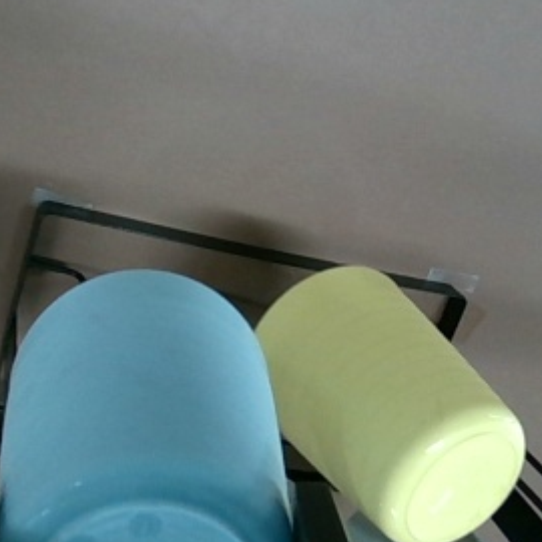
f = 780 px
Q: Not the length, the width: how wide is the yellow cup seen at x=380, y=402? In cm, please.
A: About 6.5 cm
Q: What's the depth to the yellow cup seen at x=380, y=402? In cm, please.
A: About 26.5 cm
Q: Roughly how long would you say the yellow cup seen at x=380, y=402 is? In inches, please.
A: About 4.1 in
